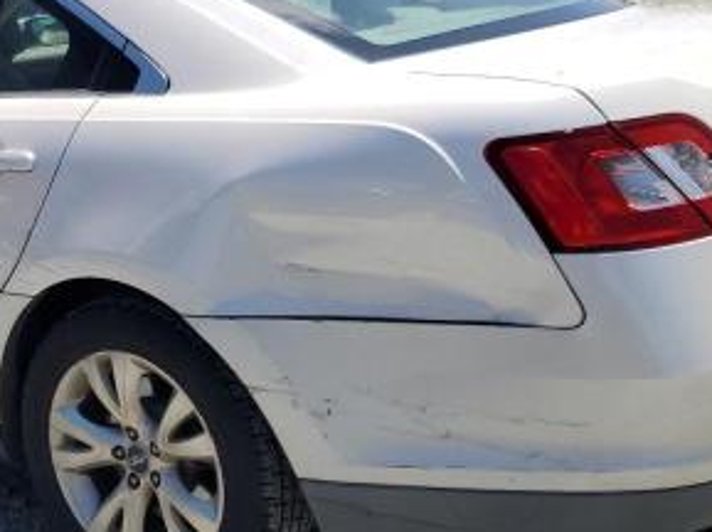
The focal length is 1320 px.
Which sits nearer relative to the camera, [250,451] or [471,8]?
[250,451]

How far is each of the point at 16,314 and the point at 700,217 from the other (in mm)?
1536

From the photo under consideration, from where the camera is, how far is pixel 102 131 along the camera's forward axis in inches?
114

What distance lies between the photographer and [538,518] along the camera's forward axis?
2.57 metres

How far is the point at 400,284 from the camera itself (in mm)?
2535

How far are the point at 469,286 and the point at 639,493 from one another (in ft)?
1.62

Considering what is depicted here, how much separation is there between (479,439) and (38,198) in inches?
45.1

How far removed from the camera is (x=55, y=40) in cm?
313

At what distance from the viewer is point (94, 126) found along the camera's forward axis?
2.91m

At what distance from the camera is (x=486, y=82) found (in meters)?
2.60

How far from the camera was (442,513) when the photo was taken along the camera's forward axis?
2.64 metres

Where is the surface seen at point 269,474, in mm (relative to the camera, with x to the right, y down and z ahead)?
(-183, 440, 2784)

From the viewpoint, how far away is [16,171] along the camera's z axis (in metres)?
3.00

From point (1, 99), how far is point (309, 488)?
1.24 meters

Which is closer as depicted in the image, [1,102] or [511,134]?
[511,134]

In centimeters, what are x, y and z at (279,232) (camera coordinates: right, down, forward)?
(-15, -7, 262)

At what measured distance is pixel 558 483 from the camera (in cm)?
253

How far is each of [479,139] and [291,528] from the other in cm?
97

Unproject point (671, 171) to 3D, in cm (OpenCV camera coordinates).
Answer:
(57, -17, 250)

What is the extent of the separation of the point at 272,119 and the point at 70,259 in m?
0.59

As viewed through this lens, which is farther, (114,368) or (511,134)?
(114,368)
